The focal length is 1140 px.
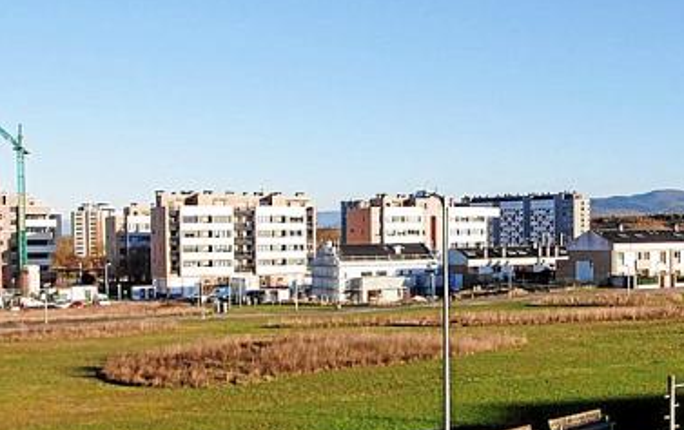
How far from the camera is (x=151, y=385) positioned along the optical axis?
45.1 meters

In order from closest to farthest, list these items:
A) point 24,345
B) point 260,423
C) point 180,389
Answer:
point 260,423 < point 180,389 < point 24,345

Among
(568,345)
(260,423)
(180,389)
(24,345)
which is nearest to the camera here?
(260,423)

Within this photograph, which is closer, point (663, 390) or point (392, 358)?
point (663, 390)

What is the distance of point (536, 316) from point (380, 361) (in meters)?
23.8

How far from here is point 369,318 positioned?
78872 millimetres

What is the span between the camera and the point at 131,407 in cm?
3878

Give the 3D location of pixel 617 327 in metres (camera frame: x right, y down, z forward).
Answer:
(15.90, 6.48, 64.83)

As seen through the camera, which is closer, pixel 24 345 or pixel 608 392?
pixel 608 392

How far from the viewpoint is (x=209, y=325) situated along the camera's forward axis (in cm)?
7771

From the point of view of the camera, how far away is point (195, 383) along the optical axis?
44.5 meters

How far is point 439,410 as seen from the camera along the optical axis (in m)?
34.0

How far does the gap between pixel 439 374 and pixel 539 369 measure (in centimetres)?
405

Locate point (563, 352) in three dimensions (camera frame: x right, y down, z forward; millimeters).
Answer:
(9985, 6220, 50787)

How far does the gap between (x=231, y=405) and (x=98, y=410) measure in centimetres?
440

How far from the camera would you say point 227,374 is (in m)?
45.6

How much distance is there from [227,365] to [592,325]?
26.8m

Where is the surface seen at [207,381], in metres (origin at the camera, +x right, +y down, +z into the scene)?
(-5.27, 6.57, 44.77)

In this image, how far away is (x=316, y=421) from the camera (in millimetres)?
32949

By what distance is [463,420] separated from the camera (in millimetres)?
31899

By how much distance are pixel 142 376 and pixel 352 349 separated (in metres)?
10.1

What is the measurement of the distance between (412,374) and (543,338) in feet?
52.5

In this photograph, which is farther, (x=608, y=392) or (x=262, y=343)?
(x=262, y=343)
